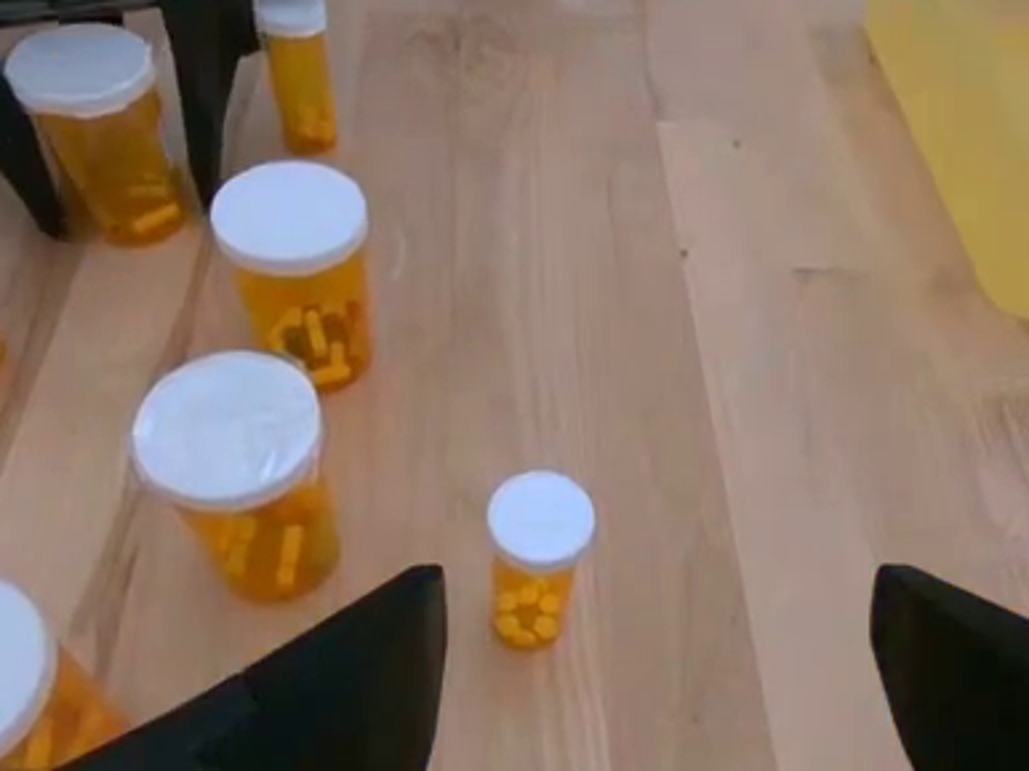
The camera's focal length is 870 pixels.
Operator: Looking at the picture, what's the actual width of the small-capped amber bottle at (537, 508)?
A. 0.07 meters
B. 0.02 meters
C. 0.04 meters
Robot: B.
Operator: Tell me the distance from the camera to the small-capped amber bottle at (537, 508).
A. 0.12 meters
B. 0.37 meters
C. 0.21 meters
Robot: C.
